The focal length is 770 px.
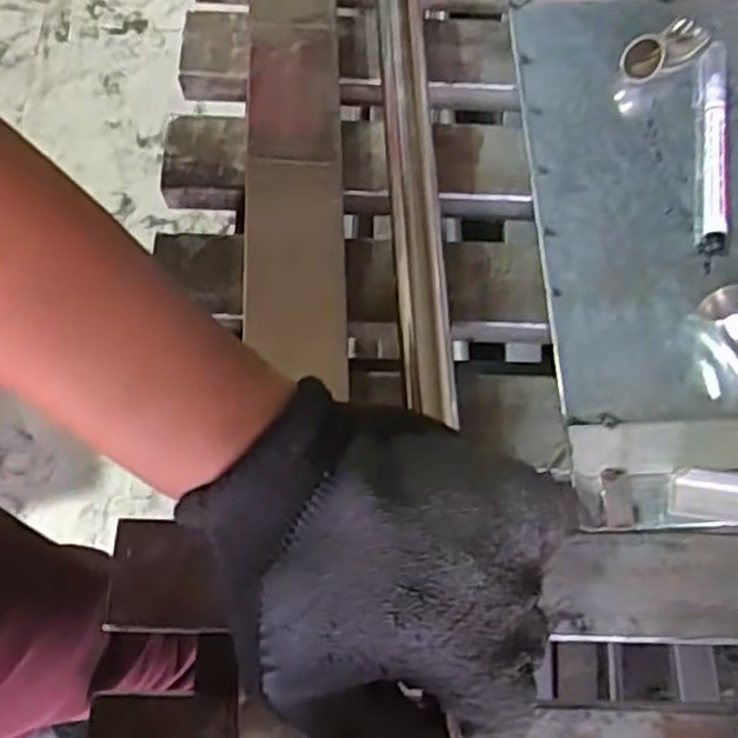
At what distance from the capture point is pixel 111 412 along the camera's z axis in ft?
0.920

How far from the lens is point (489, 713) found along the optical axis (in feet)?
0.897

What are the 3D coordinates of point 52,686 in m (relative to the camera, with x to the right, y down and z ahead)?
(-0.270, 0.271, 0.654)

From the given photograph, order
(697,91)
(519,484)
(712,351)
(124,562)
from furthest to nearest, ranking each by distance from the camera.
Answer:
(697,91) → (712,351) → (124,562) → (519,484)

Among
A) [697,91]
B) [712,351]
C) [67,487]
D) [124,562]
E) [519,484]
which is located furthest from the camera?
[67,487]

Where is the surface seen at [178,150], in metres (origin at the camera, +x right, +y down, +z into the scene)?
(-0.105, -0.120, 0.420)

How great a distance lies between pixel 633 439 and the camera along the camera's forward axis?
0.368 m

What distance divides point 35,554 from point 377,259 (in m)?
0.414

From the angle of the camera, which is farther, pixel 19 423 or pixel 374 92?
pixel 19 423

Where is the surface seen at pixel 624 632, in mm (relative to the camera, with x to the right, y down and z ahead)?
(115, 119, 345)

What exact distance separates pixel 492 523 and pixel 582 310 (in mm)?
156

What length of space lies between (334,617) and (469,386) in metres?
0.150

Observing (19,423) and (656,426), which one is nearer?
(656,426)

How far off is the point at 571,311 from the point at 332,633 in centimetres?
21.0

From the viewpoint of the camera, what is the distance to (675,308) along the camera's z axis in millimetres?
395

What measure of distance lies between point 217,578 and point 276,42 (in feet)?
0.929

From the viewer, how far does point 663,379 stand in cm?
38.3

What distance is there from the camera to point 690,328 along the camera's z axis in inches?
15.50

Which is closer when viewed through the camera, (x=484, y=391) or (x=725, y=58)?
(x=484, y=391)

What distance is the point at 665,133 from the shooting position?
1.387ft

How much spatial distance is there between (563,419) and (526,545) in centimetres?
9.8

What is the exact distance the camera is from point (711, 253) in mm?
400

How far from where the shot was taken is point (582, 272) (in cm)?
40.0
